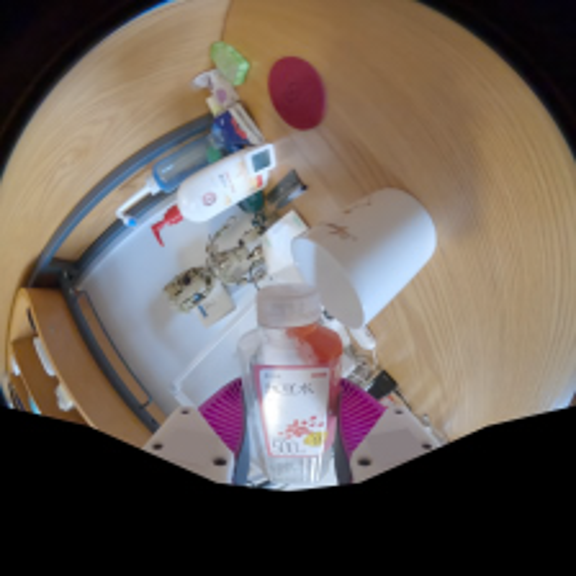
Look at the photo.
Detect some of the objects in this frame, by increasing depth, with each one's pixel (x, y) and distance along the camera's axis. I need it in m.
1. white cylindrical container: [371, 248]; 0.121 m
2. blue package: [225, 127]; 0.262 m
3. green plastic object: [212, 153]; 0.374 m
4. green plastic object: [253, 204]; 0.404 m
5. white tray: [124, 284]; 0.452 m

